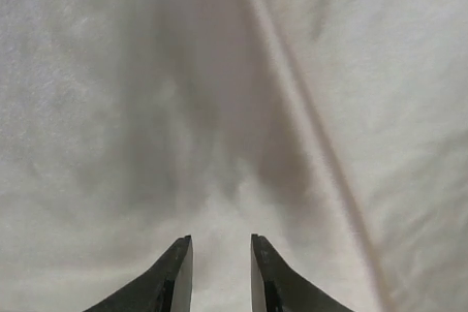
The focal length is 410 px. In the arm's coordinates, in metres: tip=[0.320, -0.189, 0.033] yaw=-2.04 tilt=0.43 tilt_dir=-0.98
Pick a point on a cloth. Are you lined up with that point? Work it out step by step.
Cloth: at (102, 101)
Going straight down, the gripper lands at: (208, 214)
Error right in the image ≈ -0.036 m
Error up in the image ≈ 0.050 m
Image right, in the arm's axes = (cos(yaw), sin(yaw)) = (cos(-2.04), sin(-2.04)) = (-0.452, -0.892)
Image up, in the arm's axes = (-sin(yaw), cos(yaw)) = (0.892, -0.452)
Move = error right × image right + error up × image up = -0.036 × (-0.452, -0.892) + 0.050 × (0.892, -0.452) = (0.061, 0.010) m
Target = tip + move = (0.320, -0.189) + (0.061, 0.010) = (0.381, -0.179) m
Length of the move = √(0.061² + 0.010²) = 0.062 m
Lined up (within 0.02 m)? 0.062 ≥ 0.02, so no
